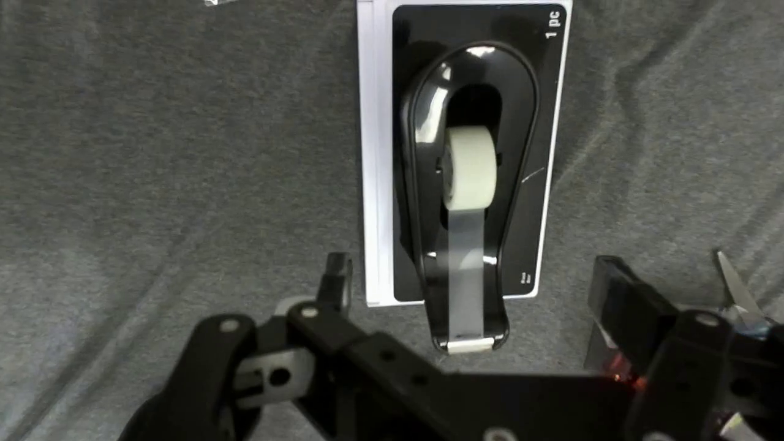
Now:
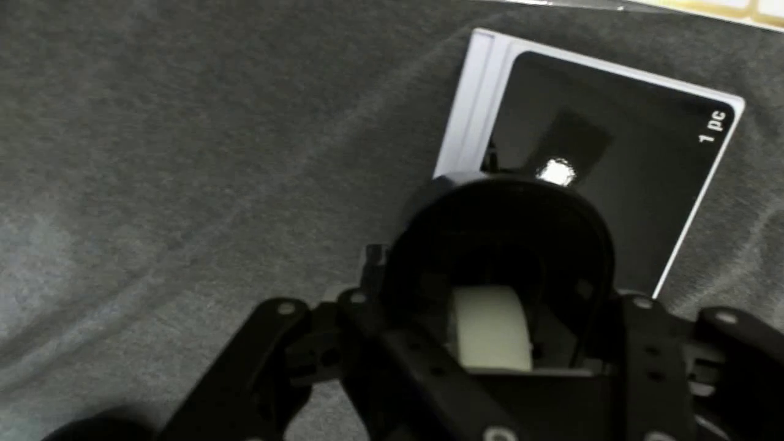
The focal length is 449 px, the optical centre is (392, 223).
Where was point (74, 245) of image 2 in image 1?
[100, 263]
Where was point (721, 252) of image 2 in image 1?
[591, 113]
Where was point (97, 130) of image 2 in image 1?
[87, 168]
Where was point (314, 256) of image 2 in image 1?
[289, 214]
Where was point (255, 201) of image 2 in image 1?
[228, 185]
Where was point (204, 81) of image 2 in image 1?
[157, 103]
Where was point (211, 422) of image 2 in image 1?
on the gripper
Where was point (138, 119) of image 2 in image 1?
[116, 149]
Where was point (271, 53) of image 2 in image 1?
[201, 66]
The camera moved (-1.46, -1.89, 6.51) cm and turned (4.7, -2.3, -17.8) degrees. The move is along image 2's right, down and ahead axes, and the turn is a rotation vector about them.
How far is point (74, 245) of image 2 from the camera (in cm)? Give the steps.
In image 1: (100, 263)
Lens distortion: small
Corrected for the turn = (100, 263) rotated by (-4.7, 2.3, 17.8) degrees = (120, 212)
Parallax in x = 120 - 74 = 46 px
Pixels from centre = 120 - 392 = -272 px
Depth = (focal length * move right - pixels from centre * move ahead) / parallax = (449 * (-1.46) - (-272) * 6.51) / 46 = (-655.54 - (-1770.72)) / 46 = 1115.18 / 46 = 24.2 cm
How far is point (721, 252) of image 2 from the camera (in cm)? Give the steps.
In image 1: (591, 113)
Lens distortion: small
Corrected for the turn = (591, 113) rotated by (-4.7, 2.3, 17.8) degrees = (629, 218)
Parallax in x = 629 - 721 = -92 px
Pixels from centre = 629 - 392 = 237 px
Depth = (focal length * move right - pixels from centre * move ahead) / parallax = (449 * (-1.46) - 237 * 6.51) / (-92) = (-655.54 - 1542.87) / (-92) = -2198.41 / (-92) = 23.9 cm
